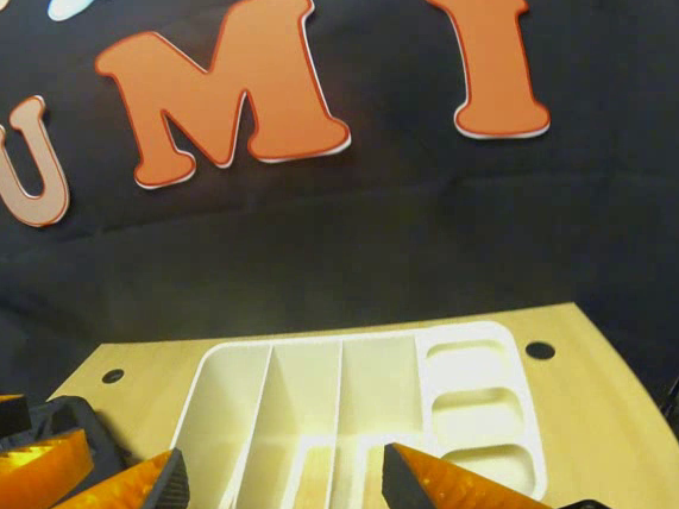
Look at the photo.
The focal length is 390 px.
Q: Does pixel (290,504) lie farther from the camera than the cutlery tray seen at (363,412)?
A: No.
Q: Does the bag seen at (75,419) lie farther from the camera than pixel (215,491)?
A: Yes.
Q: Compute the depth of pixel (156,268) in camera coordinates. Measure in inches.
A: Estimated at 26.9 inches.
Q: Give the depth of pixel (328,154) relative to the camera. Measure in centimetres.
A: It's 54.5 centimetres away.
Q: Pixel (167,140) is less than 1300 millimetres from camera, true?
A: Yes.
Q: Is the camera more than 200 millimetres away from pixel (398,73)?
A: Yes.
